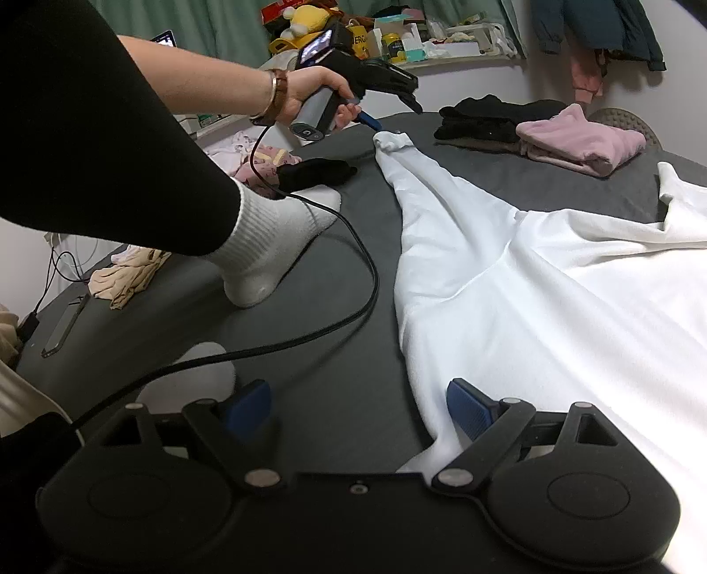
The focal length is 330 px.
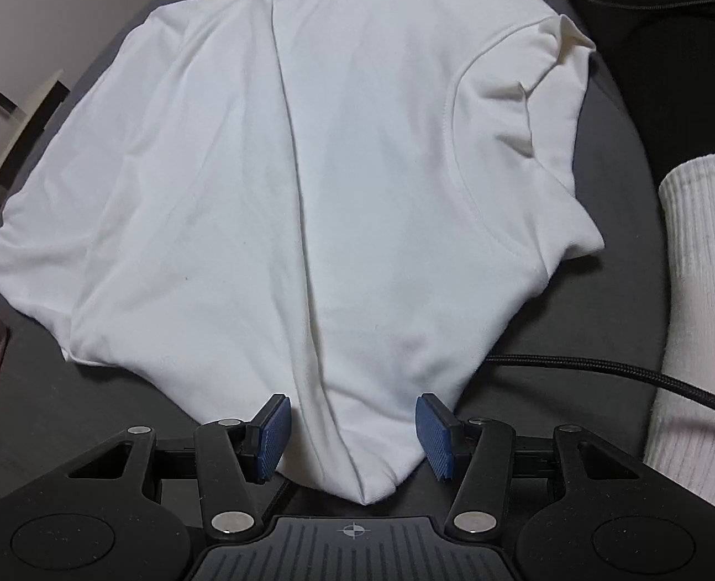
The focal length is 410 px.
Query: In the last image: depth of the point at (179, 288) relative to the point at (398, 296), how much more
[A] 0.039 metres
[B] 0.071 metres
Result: A
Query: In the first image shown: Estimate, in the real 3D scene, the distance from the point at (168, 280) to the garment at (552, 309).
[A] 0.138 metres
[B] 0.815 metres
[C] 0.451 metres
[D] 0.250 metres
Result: C
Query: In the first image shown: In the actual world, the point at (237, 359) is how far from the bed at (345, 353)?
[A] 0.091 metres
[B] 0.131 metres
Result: A
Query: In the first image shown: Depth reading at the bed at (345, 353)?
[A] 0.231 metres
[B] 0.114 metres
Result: A
